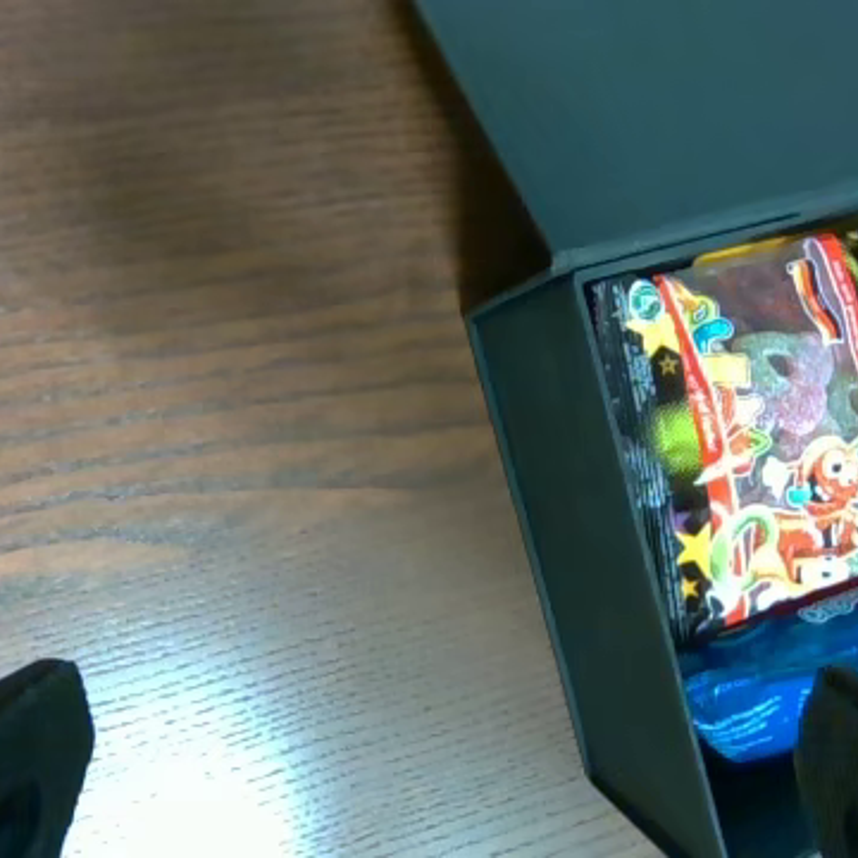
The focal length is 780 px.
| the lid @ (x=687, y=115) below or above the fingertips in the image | above |
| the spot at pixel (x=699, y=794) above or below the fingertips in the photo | below |
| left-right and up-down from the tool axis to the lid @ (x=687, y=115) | 7.4cm right / 5.6cm up |
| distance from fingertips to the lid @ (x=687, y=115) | 19.8cm |
